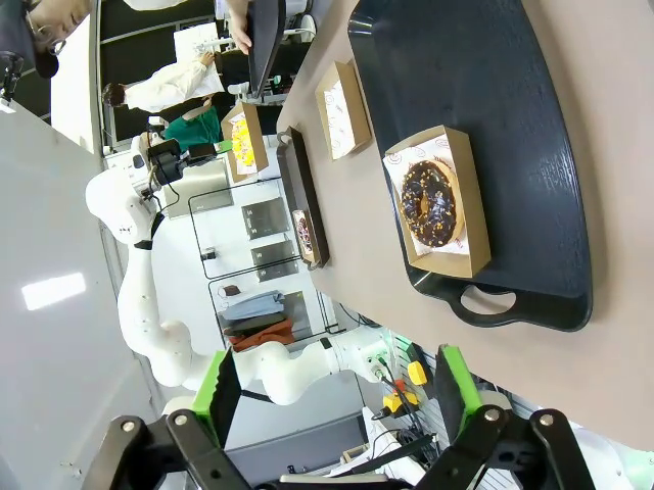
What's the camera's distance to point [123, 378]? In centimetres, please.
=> 325 centimeters
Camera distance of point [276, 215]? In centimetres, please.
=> 453 centimeters
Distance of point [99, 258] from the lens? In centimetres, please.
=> 351 centimeters
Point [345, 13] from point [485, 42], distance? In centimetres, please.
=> 30 centimeters
